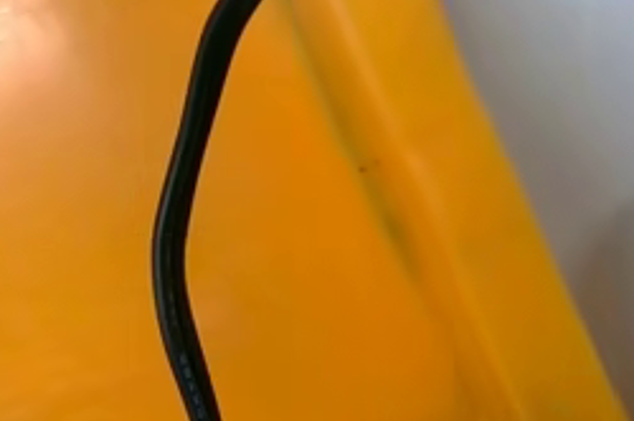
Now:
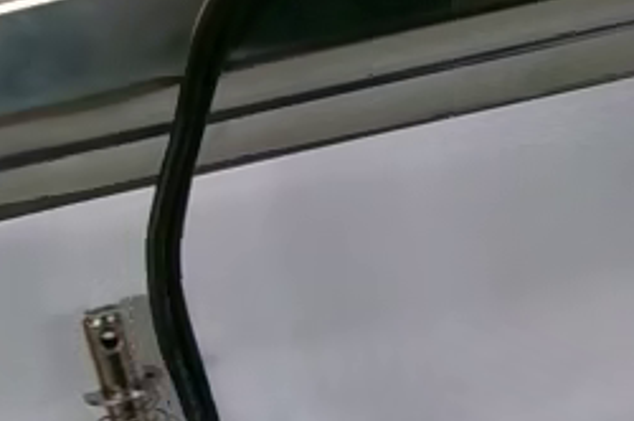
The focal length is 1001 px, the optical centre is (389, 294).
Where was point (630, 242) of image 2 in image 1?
out of view
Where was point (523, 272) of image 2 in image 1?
out of view
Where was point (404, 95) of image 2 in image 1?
out of view
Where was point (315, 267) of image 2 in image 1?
out of view
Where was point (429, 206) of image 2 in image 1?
out of view
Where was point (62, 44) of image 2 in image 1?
out of view
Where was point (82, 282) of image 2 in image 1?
out of view
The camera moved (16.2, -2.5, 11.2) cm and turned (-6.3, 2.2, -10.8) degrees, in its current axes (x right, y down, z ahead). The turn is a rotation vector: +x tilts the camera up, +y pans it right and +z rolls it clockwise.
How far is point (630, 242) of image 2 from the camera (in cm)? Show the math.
Match in image 1: out of view, so can't triangulate
Estimated depth ≈ 12.5 cm
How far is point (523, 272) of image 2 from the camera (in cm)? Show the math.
Match in image 1: out of view, so can't triangulate
Estimated depth ≈ 12.6 cm
